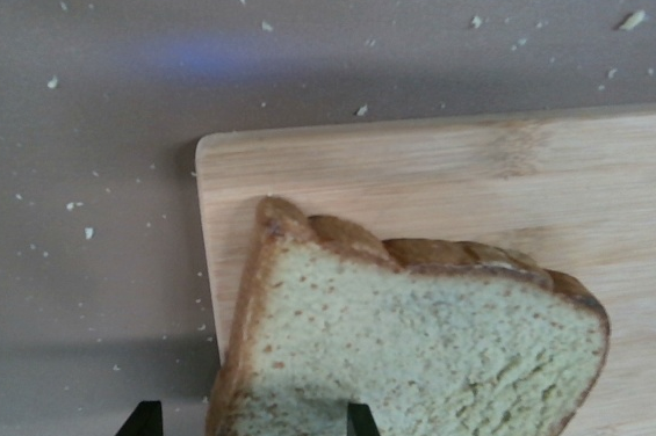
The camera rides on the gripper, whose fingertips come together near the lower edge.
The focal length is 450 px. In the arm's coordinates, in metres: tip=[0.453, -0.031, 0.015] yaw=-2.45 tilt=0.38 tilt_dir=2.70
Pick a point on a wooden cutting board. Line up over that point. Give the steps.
Wooden cutting board: pixel (434, 179)
Where the gripper would land: (257, 424)
Gap right in the image ≈ 0.059 m
Gap up in the image ≈ 0.086 m
Image right, in the arm's axes = (cos(yaw), sin(yaw)) = (cos(-2.45), sin(-2.45)) = (-0.770, -0.638)
Image up, in the arm's axes = (-sin(yaw), cos(yaw)) = (0.638, -0.770)
Move = gap right × image right + gap up × image up = 0.059 × (-0.770, -0.638) + 0.086 × (0.638, -0.770) = (0.009, -0.104) m
Target = tip + move = (0.453, -0.031) + (0.009, -0.104) = (0.462, -0.135) m
Distance to move = √(0.009² + (-0.104)²) = 0.104 m
Lined up already (within 0.02 m)? 0.104 ≥ 0.02, so no
